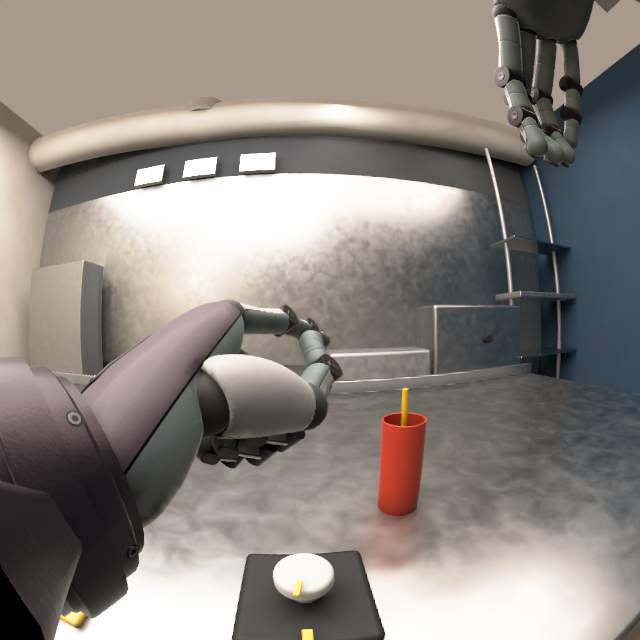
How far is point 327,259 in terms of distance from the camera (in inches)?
70.37

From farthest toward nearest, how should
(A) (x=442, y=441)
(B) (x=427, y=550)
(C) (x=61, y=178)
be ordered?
(C) (x=61, y=178) > (A) (x=442, y=441) > (B) (x=427, y=550)

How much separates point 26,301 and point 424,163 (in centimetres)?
351.6

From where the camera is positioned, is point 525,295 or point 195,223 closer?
point 525,295

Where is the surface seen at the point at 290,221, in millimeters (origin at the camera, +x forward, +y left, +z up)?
(1774, 194, 646)

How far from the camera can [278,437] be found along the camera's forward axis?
0.420 ft

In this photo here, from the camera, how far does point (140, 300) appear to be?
168.2cm

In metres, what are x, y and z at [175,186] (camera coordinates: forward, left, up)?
(1.714, 1.050, 0.970)

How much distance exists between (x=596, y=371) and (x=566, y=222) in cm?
118.1

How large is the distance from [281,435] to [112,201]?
243.8 cm

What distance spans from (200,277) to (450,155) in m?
2.152

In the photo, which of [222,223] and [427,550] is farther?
[222,223]

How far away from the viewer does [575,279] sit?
5.084 ft

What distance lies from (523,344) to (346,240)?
166.5cm

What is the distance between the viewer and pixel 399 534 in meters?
0.275

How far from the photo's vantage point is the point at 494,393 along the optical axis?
886mm

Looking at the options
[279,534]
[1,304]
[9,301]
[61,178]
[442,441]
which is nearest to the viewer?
[279,534]

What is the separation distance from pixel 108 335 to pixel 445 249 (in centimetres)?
252.4

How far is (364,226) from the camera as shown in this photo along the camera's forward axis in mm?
1812

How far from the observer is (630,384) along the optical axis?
1.007 m

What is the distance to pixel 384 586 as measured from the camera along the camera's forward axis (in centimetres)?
19.0

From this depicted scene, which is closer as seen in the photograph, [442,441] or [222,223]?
[442,441]

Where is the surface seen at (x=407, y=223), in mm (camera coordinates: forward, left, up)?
(1837, -612, 675)
